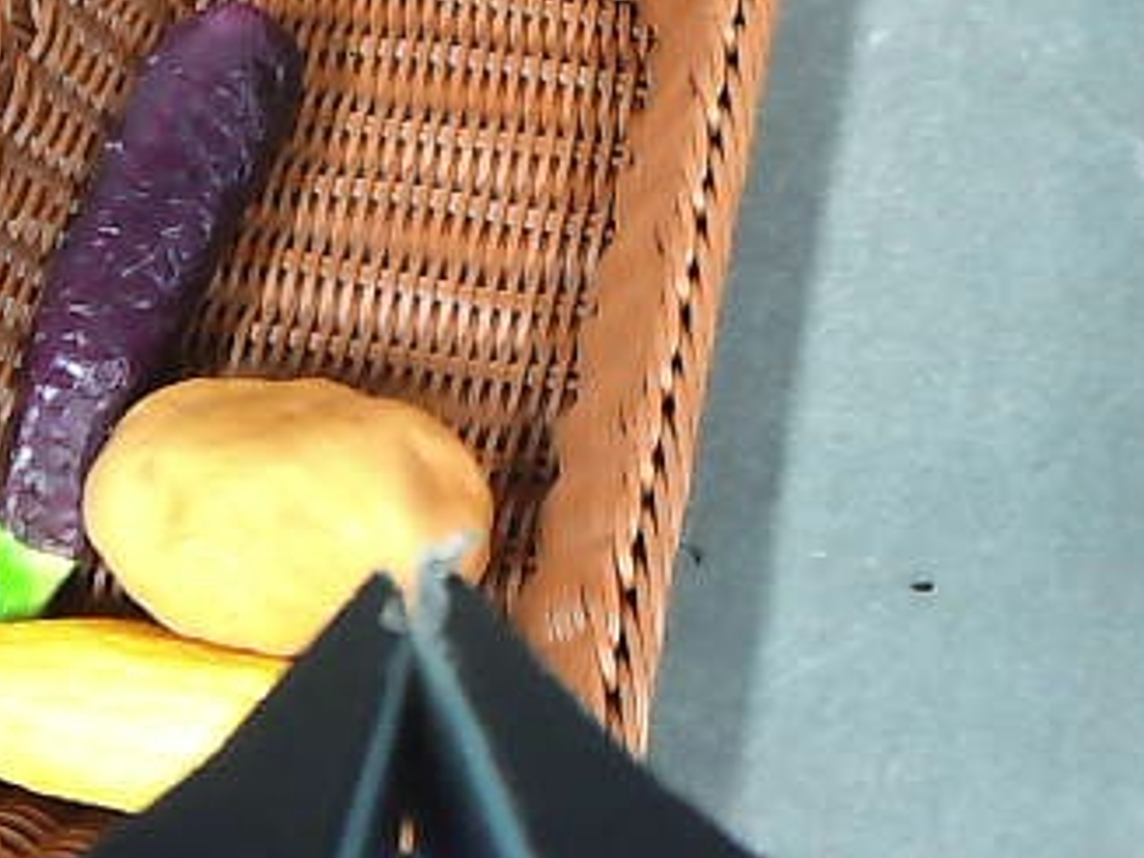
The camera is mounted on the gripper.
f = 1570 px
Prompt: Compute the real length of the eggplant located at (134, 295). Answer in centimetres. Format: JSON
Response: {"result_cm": 14.0}

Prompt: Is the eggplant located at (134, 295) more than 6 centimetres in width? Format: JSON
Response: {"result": false}

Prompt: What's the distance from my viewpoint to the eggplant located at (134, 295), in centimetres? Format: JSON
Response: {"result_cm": 37.1}

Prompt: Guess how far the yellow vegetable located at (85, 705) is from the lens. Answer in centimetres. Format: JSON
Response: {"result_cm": 33.8}

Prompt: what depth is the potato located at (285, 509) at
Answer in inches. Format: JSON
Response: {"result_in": 12.8}

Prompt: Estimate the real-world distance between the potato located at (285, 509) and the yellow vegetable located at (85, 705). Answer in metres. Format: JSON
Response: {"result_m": 0.063}

